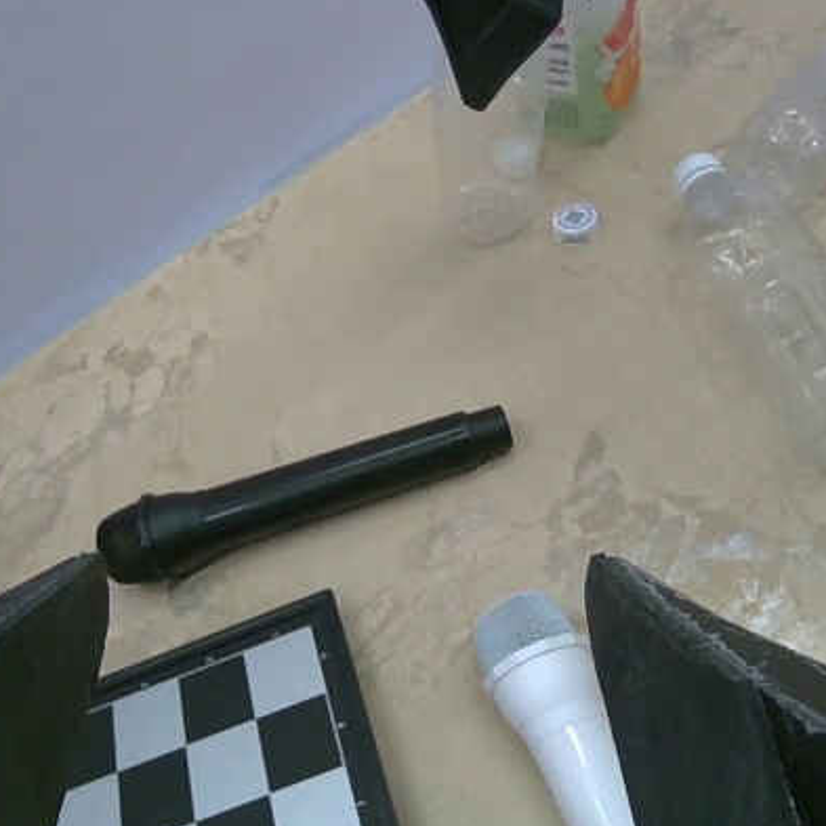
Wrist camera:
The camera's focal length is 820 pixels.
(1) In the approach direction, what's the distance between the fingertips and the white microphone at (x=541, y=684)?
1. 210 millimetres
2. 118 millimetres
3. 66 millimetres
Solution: 3
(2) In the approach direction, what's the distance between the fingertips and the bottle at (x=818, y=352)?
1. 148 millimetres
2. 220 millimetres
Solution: 2
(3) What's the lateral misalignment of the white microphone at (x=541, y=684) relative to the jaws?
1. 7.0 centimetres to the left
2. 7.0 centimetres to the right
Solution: 2
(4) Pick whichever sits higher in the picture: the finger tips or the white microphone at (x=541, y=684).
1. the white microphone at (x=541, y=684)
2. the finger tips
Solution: 2
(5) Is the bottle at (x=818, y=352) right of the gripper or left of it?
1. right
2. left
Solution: 1
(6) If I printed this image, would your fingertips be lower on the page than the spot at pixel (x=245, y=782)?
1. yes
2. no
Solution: 2
